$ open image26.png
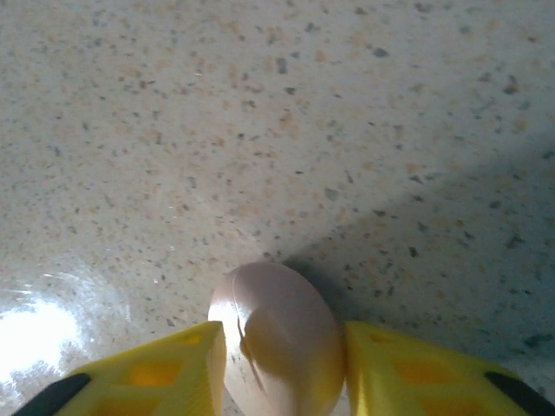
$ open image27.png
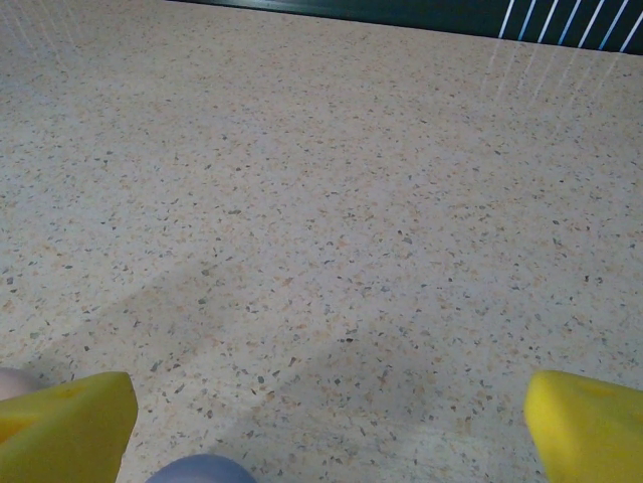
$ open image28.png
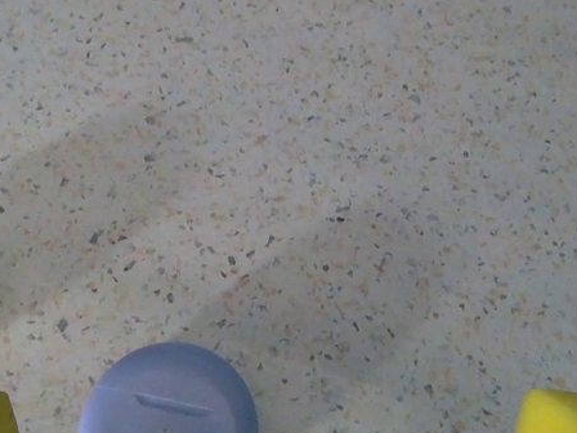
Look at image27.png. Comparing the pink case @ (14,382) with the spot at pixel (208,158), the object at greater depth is the spot at pixel (208,158).
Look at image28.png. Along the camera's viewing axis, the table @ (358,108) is 21.2 centimeters out.
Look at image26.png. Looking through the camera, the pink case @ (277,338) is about 8.5 centimeters away.
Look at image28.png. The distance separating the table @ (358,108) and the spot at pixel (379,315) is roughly 8.7 centimeters.
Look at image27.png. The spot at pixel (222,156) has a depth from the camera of 26.4 centimeters.
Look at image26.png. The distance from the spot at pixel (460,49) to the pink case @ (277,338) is 8.1 centimeters.
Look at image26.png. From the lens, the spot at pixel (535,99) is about 7.3 centimeters away.
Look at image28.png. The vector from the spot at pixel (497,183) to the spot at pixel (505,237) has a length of 2.4 centimeters.
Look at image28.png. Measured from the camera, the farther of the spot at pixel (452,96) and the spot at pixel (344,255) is the spot at pixel (452,96).
